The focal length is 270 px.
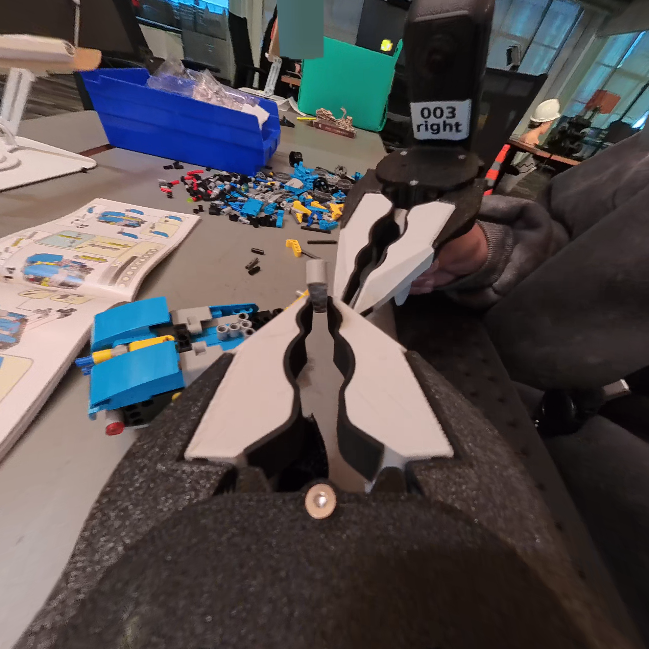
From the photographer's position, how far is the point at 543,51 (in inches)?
191.69

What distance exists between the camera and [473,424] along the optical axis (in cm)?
7.1

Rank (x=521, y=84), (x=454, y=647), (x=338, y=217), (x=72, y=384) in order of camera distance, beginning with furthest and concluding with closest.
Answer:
(x=521, y=84), (x=338, y=217), (x=72, y=384), (x=454, y=647)

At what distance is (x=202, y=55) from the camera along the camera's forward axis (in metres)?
4.410

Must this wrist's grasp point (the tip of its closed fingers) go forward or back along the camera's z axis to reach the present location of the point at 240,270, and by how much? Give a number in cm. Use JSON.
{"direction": "forward", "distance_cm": 16.1}

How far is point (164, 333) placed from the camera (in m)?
0.176

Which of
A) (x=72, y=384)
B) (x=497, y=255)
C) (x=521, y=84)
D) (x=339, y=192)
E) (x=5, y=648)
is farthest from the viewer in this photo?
(x=521, y=84)

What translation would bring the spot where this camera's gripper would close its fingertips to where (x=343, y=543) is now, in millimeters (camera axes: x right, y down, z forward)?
(3, 51, -107)

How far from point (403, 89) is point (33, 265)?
3.684m

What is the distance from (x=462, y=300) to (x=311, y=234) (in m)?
0.234

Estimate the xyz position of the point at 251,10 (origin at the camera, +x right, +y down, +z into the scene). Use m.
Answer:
(-1.263, -5.442, 4.722)

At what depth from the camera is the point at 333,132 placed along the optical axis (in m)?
1.071

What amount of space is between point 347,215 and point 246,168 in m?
0.424

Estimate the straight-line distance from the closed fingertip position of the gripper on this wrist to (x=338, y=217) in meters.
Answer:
0.365

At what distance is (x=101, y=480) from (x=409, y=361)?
18.0 centimetres

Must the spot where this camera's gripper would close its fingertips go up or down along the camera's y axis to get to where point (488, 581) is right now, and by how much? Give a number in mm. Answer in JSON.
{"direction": "down", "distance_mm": 54}

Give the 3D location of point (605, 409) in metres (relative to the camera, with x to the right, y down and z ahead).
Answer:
(0.186, 0.057, 0.181)

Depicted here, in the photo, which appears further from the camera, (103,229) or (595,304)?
(103,229)

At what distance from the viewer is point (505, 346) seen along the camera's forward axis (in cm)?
26.8

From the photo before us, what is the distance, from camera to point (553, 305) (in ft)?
0.730

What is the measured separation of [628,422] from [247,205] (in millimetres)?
466

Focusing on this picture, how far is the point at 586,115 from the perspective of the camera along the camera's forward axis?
14.055 ft

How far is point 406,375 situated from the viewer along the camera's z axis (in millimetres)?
86

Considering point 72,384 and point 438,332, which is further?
point 438,332

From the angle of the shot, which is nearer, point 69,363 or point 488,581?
point 488,581

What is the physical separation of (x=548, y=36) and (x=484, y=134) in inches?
250.96

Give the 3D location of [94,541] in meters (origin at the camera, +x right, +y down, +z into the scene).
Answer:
(-0.042, 0.039, 0.049)
